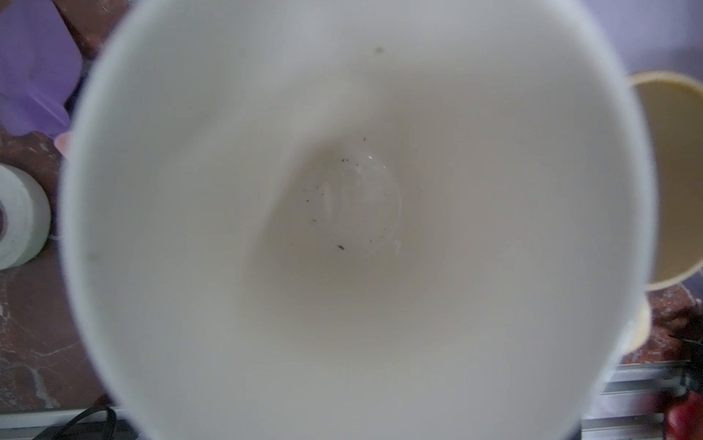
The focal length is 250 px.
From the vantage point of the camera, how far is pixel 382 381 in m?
0.060

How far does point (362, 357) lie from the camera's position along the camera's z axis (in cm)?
6.8

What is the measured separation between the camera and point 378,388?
0.059 metres

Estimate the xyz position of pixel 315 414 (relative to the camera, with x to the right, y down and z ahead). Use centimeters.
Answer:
(-0.7, 3.9, 5.2)

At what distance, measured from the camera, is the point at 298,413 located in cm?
5.2

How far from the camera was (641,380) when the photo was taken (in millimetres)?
210

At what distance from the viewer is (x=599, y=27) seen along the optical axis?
0.603 ft

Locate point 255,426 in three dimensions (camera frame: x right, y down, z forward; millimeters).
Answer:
(-18, 36, 46)

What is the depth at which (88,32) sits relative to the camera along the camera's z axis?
174 millimetres

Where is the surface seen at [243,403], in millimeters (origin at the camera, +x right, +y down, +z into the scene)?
(-21, 33, 48)

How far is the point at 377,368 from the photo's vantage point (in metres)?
0.064

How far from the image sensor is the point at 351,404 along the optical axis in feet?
0.181
